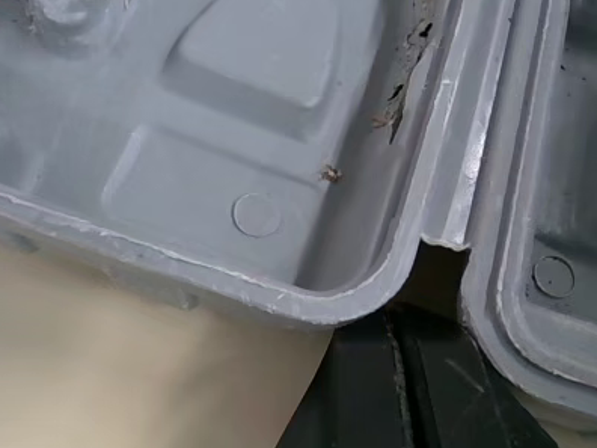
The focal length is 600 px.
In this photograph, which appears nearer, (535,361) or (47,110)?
(535,361)

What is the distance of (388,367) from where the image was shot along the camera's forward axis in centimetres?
7.1

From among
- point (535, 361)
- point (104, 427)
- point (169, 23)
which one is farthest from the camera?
point (169, 23)

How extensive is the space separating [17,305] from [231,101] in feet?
0.166

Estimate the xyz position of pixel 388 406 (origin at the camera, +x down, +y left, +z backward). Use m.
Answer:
(0.020, -0.010, -0.064)

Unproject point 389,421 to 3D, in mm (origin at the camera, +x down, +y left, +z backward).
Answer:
(21, -10, -62)

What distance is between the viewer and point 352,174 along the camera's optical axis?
0.340 feet

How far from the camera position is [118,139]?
106 millimetres

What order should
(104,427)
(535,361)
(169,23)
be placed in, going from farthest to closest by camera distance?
(169,23)
(104,427)
(535,361)

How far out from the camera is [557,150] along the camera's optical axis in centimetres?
11.1

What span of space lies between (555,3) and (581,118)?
0.080 ft

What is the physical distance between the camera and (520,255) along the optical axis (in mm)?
77

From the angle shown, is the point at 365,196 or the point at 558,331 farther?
the point at 365,196

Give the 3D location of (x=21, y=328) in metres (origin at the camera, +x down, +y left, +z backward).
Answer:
(0.017, 0.045, -0.099)

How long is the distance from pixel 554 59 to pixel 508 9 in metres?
0.012

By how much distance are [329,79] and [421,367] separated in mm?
61

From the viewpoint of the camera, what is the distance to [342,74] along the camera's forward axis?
0.114 metres

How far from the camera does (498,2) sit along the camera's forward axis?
0.330 feet

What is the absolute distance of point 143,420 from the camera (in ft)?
0.310

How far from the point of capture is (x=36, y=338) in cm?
9.9

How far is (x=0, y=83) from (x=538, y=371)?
96 millimetres

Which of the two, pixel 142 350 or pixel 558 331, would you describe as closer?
pixel 558 331

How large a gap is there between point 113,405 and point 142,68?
60 millimetres
